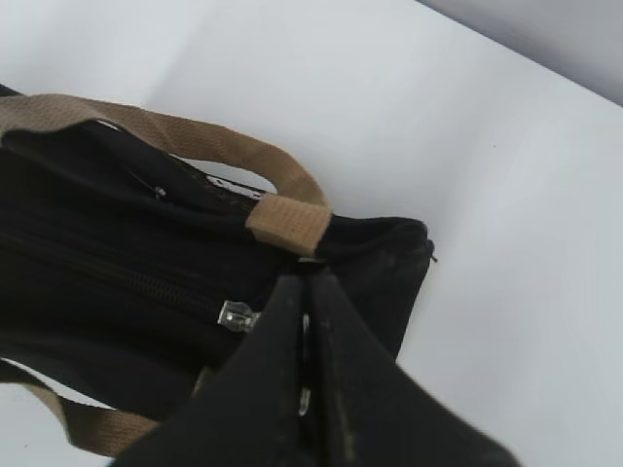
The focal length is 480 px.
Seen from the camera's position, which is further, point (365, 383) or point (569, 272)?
point (569, 272)

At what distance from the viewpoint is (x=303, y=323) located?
0.096m

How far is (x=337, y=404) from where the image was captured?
0.068m

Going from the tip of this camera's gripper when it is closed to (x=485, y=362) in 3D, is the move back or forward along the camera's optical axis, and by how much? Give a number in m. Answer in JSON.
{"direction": "forward", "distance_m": 0.198}

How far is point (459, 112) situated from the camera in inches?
13.76

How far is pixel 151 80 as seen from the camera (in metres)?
0.383

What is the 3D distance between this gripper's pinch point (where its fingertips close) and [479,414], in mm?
245

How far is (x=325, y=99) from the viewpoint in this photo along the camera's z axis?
0.363 meters

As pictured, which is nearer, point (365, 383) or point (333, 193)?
point (365, 383)

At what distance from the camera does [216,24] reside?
38.5 cm

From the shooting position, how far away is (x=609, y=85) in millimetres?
344

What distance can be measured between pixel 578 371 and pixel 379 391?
29.9 centimetres

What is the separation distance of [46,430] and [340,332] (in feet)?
1.137

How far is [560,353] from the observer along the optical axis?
1.034ft

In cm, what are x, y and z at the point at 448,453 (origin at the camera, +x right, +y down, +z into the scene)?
(1.5, 2.7, 5.5)

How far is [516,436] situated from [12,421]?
351 mm

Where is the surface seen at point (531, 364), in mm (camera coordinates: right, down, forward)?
(143, 97, 316)

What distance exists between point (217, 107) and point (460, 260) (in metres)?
0.215

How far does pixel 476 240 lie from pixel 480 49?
5.64 inches

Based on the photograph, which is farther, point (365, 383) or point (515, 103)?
point (515, 103)

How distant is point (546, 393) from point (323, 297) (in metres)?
0.274

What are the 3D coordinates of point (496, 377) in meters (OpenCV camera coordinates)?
(0.120, 0.106, 0.317)

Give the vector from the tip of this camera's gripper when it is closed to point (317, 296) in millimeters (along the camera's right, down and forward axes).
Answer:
(2, -8, -17)

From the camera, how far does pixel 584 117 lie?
341 mm

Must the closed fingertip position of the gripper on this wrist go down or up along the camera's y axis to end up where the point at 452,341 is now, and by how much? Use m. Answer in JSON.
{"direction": "down", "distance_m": 0.059}
